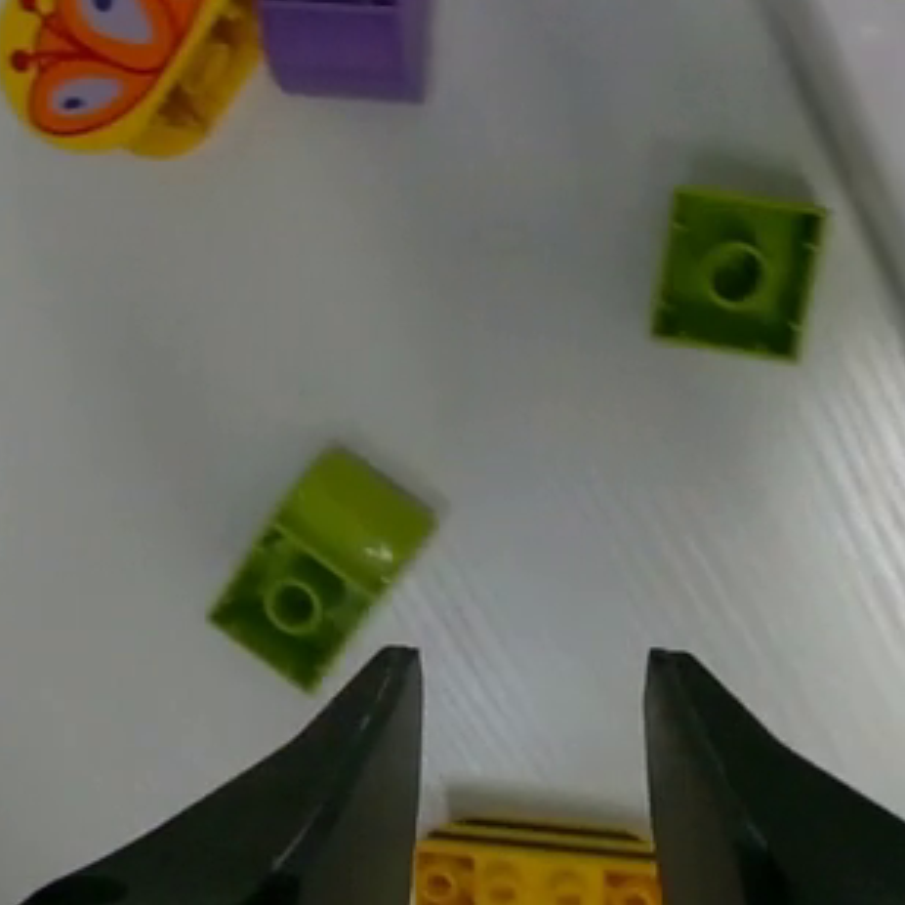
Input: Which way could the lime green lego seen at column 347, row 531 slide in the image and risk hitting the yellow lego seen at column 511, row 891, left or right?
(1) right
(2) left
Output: 1
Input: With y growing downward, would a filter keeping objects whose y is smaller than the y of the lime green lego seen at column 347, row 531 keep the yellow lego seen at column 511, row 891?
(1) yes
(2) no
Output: 2
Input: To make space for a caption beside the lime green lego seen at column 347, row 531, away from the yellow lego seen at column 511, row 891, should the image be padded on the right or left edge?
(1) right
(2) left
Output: 2
